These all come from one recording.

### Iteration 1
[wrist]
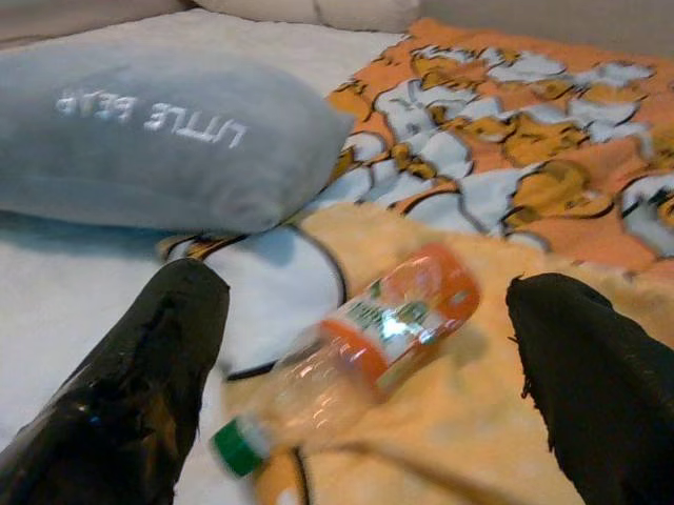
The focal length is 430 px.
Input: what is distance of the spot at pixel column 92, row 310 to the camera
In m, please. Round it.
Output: 0.34 m
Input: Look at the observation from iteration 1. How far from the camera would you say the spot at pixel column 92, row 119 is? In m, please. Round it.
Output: 0.31 m

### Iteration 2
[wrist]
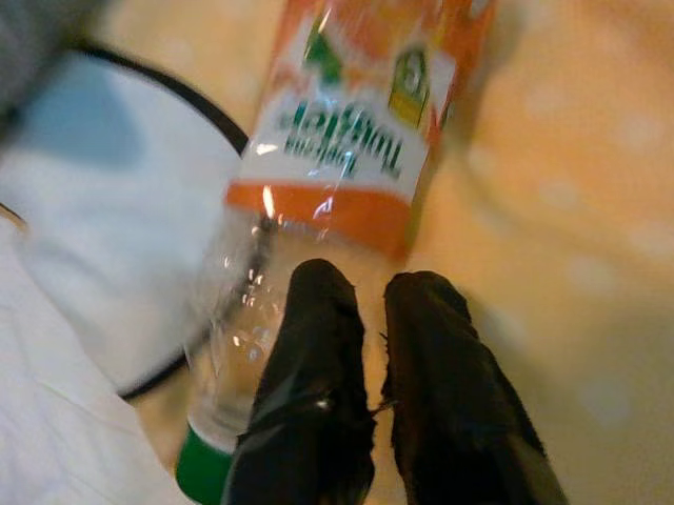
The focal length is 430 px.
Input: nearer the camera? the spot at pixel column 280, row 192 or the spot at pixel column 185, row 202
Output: the spot at pixel column 280, row 192
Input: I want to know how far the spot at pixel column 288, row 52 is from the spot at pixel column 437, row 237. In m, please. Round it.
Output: 0.07 m
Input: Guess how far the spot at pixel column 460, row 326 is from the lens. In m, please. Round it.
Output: 0.07 m

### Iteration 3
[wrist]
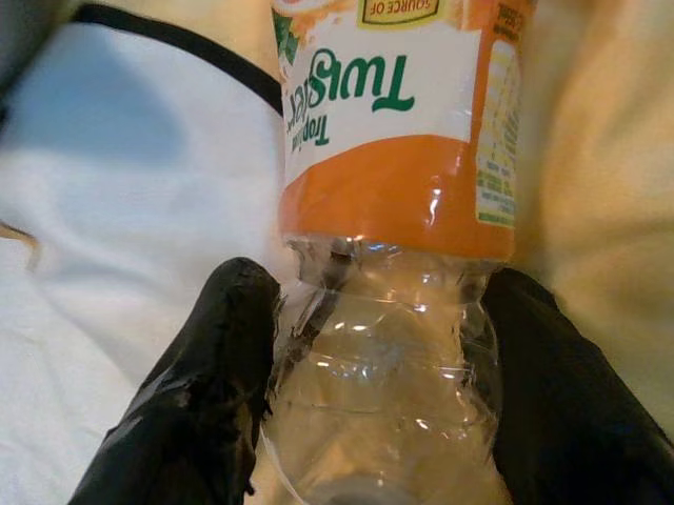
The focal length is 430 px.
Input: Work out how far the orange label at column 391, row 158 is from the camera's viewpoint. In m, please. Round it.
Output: 0.07 m
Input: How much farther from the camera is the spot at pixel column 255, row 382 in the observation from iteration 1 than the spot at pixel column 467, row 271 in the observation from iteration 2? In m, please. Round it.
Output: 0.15 m
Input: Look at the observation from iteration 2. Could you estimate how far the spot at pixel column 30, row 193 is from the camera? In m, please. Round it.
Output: 0.16 m
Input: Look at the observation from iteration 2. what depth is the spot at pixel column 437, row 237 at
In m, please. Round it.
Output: 0.12 m
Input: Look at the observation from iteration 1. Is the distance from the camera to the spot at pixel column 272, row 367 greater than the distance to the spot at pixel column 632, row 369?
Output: yep
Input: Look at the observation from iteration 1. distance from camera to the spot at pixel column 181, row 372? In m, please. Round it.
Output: 0.07 m
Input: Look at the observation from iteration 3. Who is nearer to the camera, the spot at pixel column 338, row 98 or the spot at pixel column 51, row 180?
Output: the spot at pixel column 338, row 98
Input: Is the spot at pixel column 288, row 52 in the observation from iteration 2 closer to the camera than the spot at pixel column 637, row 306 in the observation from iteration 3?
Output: nope
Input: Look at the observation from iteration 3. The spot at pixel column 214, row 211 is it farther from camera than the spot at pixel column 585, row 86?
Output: yep
